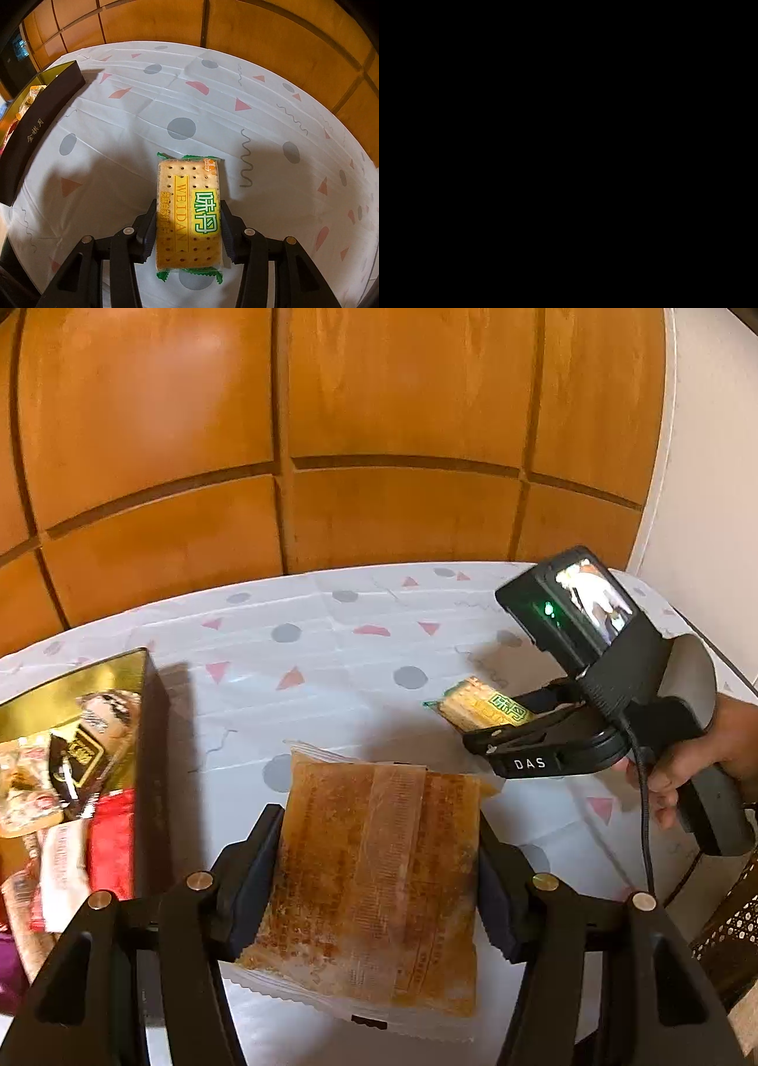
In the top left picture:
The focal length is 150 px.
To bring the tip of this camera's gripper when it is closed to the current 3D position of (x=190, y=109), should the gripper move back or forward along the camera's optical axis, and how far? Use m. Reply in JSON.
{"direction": "forward", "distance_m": 0.034}

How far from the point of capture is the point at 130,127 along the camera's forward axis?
5.84 inches

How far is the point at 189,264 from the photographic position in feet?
0.276

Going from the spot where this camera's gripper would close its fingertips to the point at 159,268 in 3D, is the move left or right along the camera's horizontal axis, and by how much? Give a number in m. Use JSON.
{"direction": "left", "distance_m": 0.021}

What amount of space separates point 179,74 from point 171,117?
0.091 meters

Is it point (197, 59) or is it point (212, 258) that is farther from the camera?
point (197, 59)

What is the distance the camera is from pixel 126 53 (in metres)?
0.234

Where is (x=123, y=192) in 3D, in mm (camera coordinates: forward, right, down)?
(120, -58, 24)

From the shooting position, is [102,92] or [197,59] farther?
[197,59]

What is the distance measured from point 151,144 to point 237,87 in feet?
0.506

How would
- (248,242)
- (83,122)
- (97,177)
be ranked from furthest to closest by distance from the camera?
1. (83,122)
2. (97,177)
3. (248,242)

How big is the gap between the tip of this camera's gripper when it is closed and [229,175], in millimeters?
46

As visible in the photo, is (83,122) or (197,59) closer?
(83,122)

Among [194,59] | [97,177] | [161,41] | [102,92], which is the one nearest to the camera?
[97,177]

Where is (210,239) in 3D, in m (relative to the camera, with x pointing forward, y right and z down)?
(0.093, 0.015, 0.053)

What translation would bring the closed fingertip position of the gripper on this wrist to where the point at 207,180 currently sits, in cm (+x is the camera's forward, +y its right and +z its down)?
(-1.6, 1.4, -2.4)

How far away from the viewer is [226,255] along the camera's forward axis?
4.03 inches

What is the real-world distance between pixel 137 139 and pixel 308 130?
246 mm

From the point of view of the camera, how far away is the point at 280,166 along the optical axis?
140mm

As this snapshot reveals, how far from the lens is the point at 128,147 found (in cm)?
13.9

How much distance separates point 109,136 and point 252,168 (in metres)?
0.156

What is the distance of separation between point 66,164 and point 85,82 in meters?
0.174

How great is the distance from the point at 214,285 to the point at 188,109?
0.607ft

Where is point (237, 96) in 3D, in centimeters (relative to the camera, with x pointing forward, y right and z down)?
(17.9, 6.8, -9.5)

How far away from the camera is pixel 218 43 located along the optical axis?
25.1 cm

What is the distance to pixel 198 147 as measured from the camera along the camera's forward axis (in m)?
0.144

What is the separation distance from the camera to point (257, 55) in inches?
9.21
